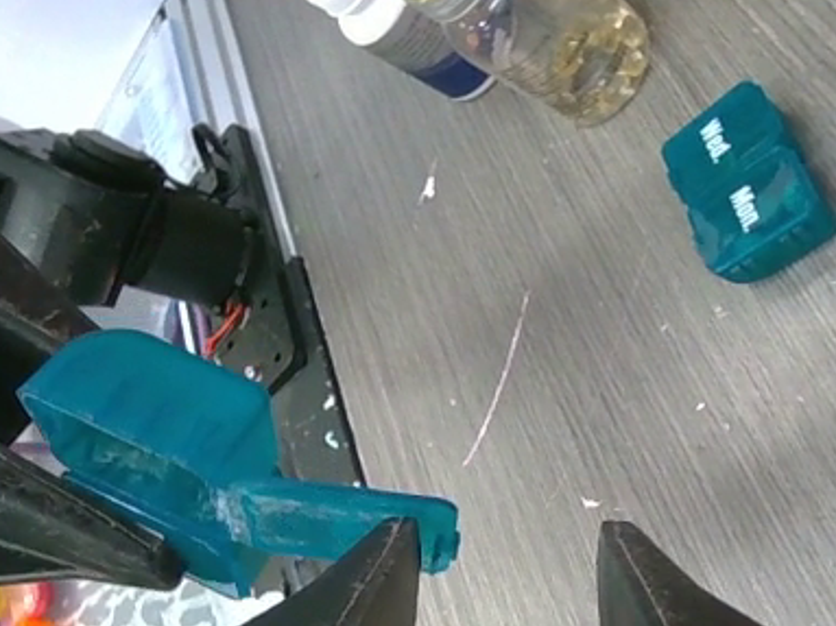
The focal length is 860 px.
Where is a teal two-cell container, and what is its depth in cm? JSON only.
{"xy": [760, 217], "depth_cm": 26.9}
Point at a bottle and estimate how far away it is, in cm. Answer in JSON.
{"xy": [518, 5], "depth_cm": 29.7}
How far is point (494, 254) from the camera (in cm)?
38.4
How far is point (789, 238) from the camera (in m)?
0.268
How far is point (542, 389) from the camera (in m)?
0.352
